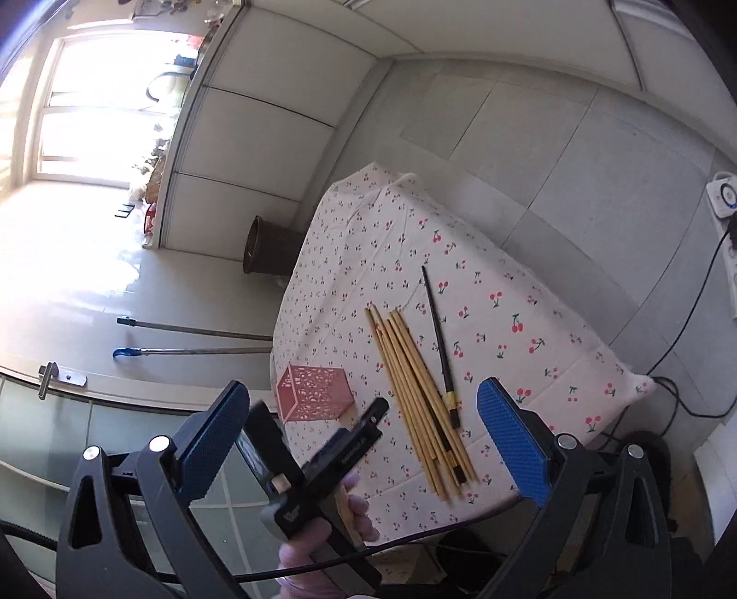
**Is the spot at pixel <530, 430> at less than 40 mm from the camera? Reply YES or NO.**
NO.

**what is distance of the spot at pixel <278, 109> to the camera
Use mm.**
Somewhere near 943 mm.

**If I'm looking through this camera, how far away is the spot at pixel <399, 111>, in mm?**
I'd estimate 879 mm.

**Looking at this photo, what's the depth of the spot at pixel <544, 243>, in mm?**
I'd say 450 mm.

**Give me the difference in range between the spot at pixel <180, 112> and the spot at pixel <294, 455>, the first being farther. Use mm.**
151 mm farther.

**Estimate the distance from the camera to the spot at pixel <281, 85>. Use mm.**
Somewhere near 871 mm.

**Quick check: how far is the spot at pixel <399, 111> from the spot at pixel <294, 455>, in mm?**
It comes to 1163 mm.

